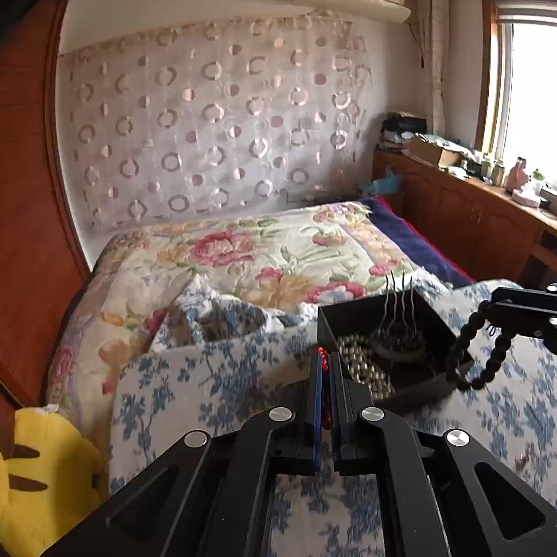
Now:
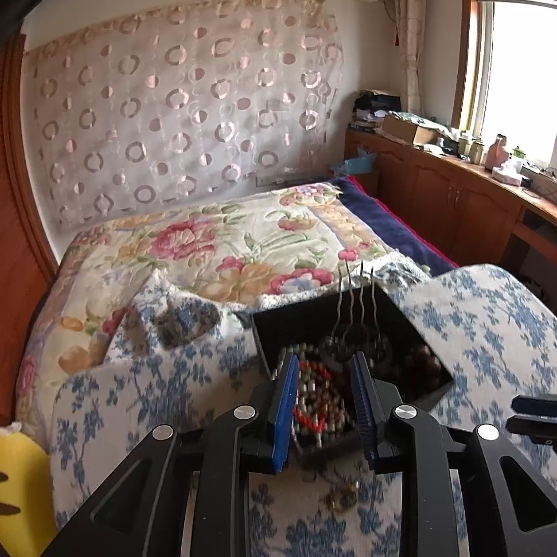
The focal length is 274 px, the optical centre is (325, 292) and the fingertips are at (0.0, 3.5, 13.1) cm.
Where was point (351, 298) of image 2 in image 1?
[395, 299]
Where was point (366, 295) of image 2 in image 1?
[406, 297]
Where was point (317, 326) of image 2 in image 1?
[367, 320]
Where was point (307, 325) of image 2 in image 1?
[358, 319]
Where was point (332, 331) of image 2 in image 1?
[380, 324]
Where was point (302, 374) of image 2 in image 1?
[357, 357]
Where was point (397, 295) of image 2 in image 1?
[430, 300]
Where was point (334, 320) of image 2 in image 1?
[382, 315]
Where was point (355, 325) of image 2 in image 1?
[397, 320]
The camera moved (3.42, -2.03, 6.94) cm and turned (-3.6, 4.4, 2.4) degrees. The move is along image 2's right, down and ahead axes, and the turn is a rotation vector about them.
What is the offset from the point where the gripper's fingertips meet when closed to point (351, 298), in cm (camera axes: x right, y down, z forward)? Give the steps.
Same point in image 1: (395, 299)
Lens distortion: too large to triangulate
Estimated depth ≈ 25.1 cm
Right of the camera = (x − centre x) × depth / focal length = (351 − 325) × 25.1 / 274 = 2.4 cm
Down from the camera = (y − centre y) × depth / focal length = (298 − 292) × 25.1 / 274 = 0.5 cm
From the fingertips = (right, down, depth) − fingertips = (2.4, 0.5, 25.1) − (0.0, 3.5, 13.1) = (2.4, -3.0, 12.0) cm
Is that point where the fingertips would close? no
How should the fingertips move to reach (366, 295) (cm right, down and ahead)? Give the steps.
Same point in image 1: (406, 297)
Lens distortion: too large to triangulate
Estimated depth ≈ 25.8 cm
Right of the camera = (x − centre x) × depth / focal length = (366 − 325) × 25.8 / 274 = 3.9 cm
Down from the camera = (y − centre y) × depth / focal length = (295 − 292) × 25.8 / 274 = 0.3 cm
From the fingertips = (right, down, depth) − fingertips = (3.9, 0.3, 25.8) − (0.0, 3.5, 13.1) = (3.9, -3.2, 12.7) cm
Is that point where the fingertips would close? no
